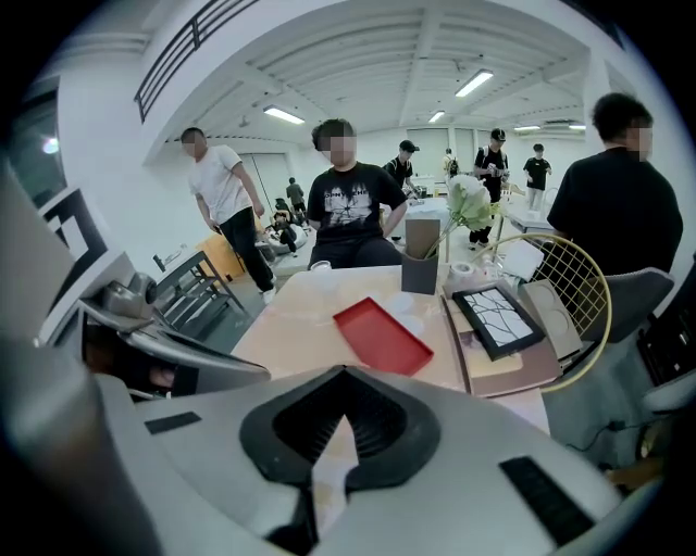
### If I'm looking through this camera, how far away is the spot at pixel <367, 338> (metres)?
I'd say 0.305 m.

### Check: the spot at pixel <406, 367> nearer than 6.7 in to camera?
No

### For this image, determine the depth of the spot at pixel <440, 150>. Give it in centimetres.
Roughly 366.7 cm.

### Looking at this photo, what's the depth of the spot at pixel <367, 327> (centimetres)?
About 32.6 cm from the camera.

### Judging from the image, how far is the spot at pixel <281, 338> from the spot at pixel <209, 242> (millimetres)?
Roughly 2759 mm in a straight line.

